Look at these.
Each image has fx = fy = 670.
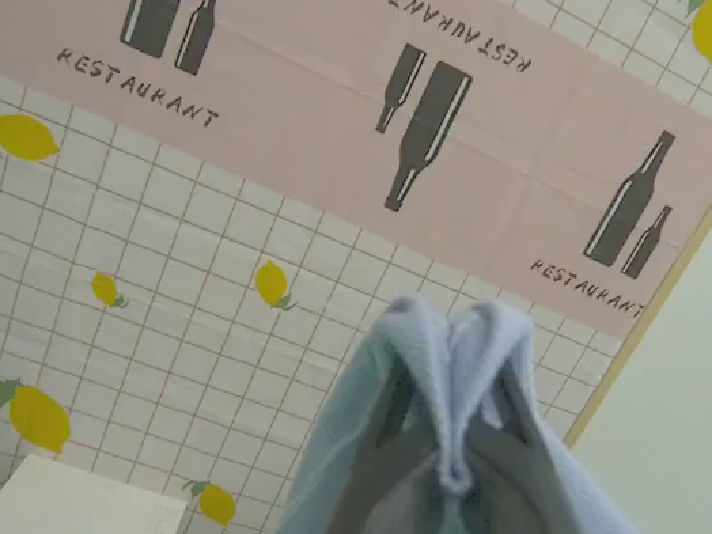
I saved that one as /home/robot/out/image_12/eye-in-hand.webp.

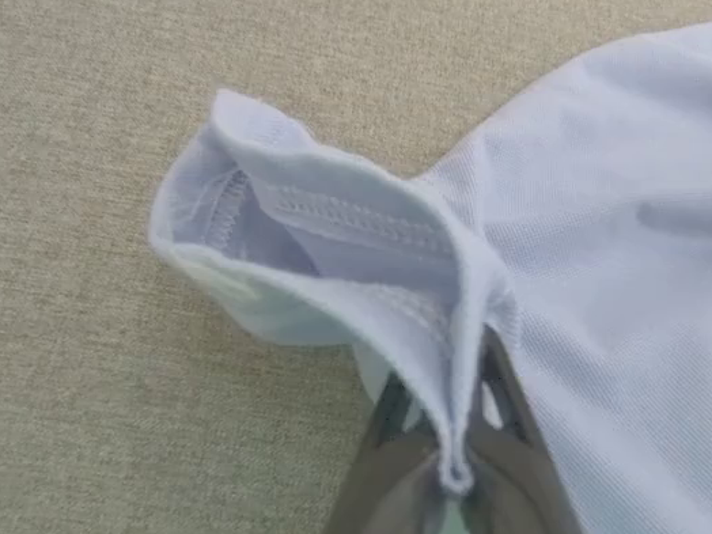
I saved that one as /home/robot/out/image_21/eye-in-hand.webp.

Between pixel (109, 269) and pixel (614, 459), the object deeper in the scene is pixel (109, 269).
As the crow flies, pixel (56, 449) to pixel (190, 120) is 10.2 cm.
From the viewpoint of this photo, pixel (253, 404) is 17.2 cm away.
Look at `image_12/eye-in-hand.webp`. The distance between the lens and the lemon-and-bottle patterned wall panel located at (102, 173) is 79.1 cm.
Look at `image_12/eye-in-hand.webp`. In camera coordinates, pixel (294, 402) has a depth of 89.8 cm.
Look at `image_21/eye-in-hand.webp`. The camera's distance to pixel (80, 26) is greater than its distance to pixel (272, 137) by 8.7 cm.
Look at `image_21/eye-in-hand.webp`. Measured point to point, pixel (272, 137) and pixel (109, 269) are 7.4 cm apart.
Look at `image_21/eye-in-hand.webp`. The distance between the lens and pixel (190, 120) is 20.9 cm.
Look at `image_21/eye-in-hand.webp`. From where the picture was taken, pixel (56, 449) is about 16.3 cm away.
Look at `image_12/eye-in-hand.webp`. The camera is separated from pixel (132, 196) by 80.0 cm.
